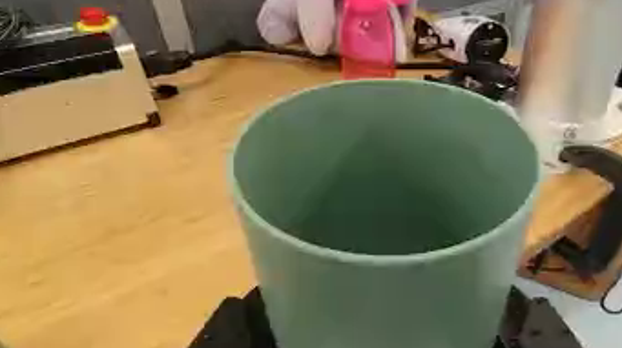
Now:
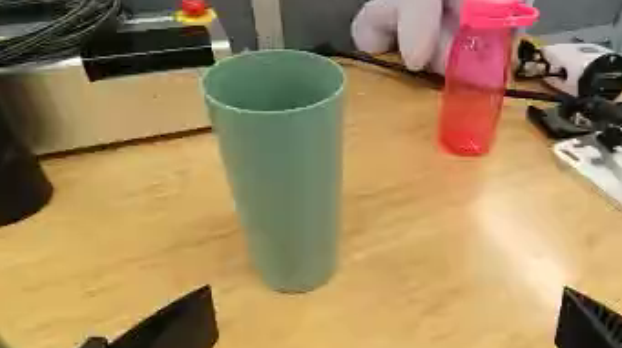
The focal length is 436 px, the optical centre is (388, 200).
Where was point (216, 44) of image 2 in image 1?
[121, 48]
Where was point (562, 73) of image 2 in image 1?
[451, 44]
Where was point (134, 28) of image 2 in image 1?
[35, 41]
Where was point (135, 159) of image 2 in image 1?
[58, 165]
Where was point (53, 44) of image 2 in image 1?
out of view
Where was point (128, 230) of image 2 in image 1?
[61, 228]
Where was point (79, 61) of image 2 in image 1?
out of view
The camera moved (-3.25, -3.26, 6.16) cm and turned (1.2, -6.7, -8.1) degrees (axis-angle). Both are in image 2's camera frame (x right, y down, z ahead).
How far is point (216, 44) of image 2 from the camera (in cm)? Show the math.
Same point in image 1: (121, 48)
Lens distortion: small
With the camera's turn undone = (121, 48) rotated by (-1.2, 6.7, 8.1) degrees = (209, 36)
Parallax in y = 36 − 44 = -8 px, too small to triangulate
Depth by eye ≈ 46.8 cm
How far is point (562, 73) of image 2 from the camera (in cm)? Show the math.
Same point in image 1: (451, 44)
Lens distortion: small
With the camera's turn undone = (451, 44) rotated by (-1.2, 6.7, 8.1) degrees = (525, 64)
Parallax in x = 525 − 562 = -37 px
Pixels from centre = 525 − 388 = 137 px
Depth = (focal length × move right − pixels from centre × move ahead) / parallax = (436 × (-3.25) − 137 × 6.16) / (-37) = (-1417 − 843.92) / (-37) = -2260.92 / (-37) = 61.1 cm
